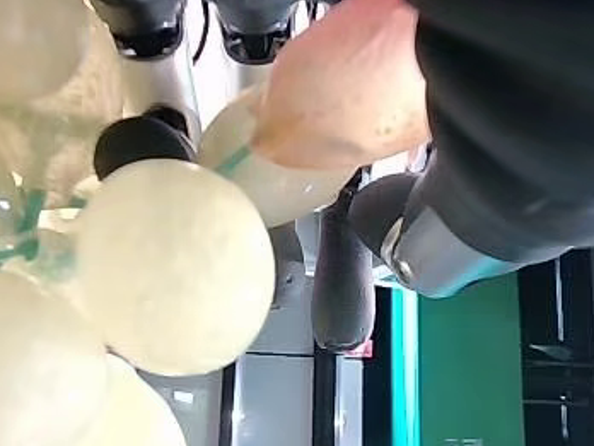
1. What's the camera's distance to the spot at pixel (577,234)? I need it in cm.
The spot at pixel (577,234) sits about 7.0 cm away.
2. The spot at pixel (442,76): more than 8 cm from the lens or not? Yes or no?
no
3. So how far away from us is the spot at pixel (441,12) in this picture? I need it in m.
Close to 0.059 m.
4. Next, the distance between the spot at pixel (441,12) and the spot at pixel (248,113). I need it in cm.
Around 5.5 cm, point to point.
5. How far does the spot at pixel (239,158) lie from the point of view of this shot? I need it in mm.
About 108 mm.
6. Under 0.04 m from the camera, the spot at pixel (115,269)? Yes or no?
no
